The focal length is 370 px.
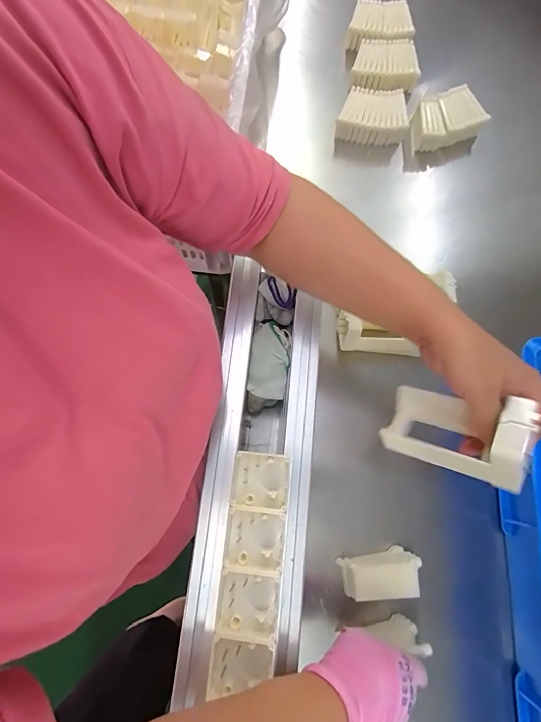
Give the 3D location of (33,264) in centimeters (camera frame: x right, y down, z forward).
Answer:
(-11.5, -4.7, 18.2)

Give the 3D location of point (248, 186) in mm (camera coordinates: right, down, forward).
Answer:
(-16, -132, 283)

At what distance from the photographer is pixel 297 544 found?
348 millimetres

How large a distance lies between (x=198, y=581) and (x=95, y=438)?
0.656 feet

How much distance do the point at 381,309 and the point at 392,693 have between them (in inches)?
12.75

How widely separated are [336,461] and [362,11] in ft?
2.70

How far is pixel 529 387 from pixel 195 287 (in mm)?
250

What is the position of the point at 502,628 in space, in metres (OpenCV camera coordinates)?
(0.294, 0.340, 0.476)

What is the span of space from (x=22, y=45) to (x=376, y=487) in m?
0.68

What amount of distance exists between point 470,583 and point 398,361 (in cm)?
32.7

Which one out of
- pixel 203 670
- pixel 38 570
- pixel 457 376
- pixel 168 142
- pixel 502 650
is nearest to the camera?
pixel 38 570

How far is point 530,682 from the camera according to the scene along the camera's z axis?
421mm

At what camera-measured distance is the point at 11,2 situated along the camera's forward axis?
0.15m

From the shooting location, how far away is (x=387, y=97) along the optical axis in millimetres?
615

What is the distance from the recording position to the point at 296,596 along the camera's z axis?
1.104ft

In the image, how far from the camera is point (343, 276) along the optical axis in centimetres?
30.8

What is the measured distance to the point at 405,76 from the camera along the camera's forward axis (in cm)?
63.0

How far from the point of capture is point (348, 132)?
61.8 centimetres

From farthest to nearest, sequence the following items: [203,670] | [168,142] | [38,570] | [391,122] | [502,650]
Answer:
1. [391,122]
2. [502,650]
3. [203,670]
4. [168,142]
5. [38,570]

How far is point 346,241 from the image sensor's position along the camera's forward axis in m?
0.30

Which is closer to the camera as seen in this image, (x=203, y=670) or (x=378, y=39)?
(x=203, y=670)

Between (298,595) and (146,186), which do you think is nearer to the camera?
(146,186)

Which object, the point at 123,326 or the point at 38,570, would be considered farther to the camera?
the point at 123,326
